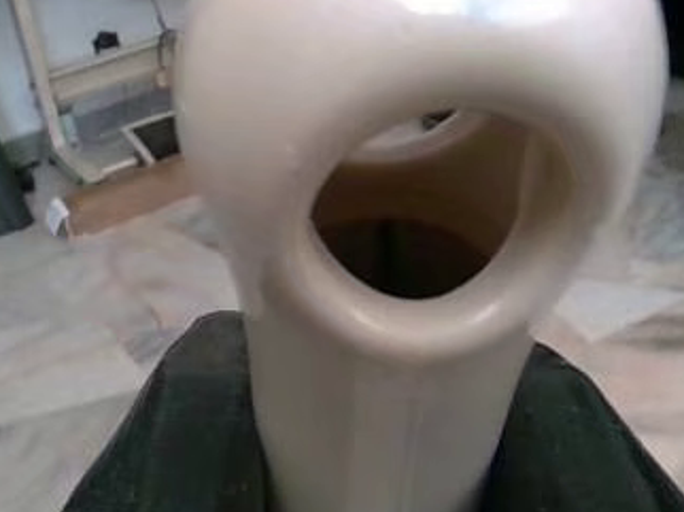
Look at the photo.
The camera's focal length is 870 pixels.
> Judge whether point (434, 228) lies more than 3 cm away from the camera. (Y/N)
Y
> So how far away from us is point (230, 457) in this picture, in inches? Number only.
2.7
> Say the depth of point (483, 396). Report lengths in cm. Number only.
6.5
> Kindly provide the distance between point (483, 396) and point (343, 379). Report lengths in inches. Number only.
0.4
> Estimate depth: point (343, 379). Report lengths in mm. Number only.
62
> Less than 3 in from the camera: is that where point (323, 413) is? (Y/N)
Y
